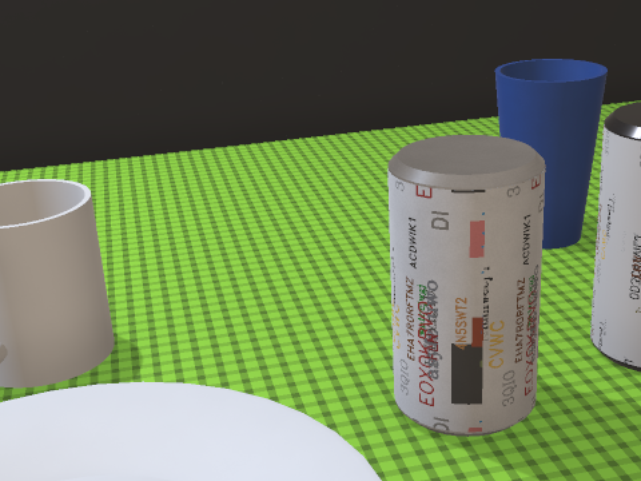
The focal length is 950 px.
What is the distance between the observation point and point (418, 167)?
15.19 inches

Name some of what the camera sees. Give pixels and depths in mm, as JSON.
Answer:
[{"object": "cup", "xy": [556, 132], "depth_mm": 575}, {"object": "can", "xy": [466, 281], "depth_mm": 387}, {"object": "mug", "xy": [23, 283], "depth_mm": 462}]

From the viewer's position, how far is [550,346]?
491 mm

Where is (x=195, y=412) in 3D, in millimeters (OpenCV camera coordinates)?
(-56, 77, 423)

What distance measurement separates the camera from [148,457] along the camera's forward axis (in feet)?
1.333

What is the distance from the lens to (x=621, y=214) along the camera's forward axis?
439 mm

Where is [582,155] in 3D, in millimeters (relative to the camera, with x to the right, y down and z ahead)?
(163, -53, 587)

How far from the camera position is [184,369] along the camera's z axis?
49.1 centimetres

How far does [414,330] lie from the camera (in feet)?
1.337

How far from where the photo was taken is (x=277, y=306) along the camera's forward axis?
1.817 feet

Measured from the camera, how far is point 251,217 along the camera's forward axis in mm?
697
